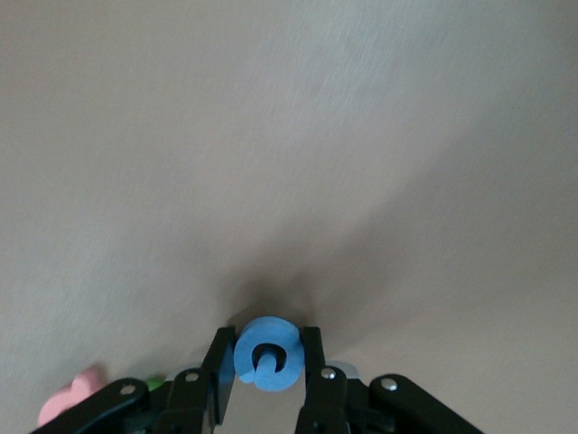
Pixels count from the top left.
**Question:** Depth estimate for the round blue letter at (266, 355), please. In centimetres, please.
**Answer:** Its depth is about 14.7 centimetres.

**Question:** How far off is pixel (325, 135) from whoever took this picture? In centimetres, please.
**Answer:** The camera is 15.2 centimetres from pixel (325, 135).

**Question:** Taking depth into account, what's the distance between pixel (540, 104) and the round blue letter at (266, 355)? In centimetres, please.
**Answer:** It's about 16.0 centimetres.

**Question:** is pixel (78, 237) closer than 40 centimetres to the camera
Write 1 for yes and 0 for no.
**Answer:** 1

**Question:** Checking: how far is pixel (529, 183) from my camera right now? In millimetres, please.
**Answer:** Somewhere near 155 millimetres.

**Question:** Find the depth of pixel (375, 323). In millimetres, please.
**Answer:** The depth is 162 millimetres.

